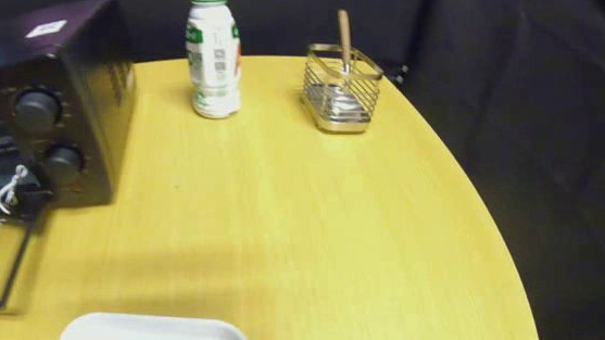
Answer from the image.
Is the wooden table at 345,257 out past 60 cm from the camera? No
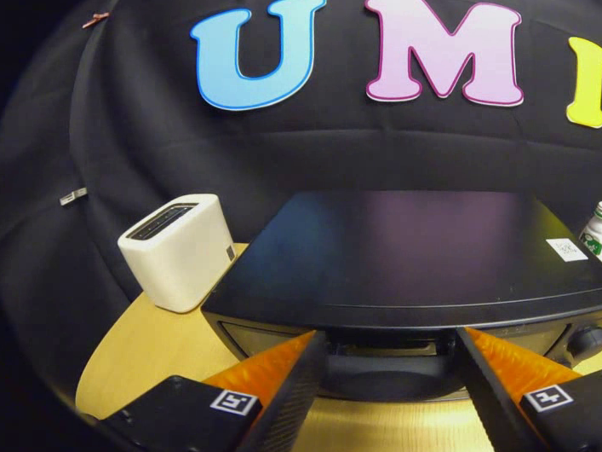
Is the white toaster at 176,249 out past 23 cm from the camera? Yes
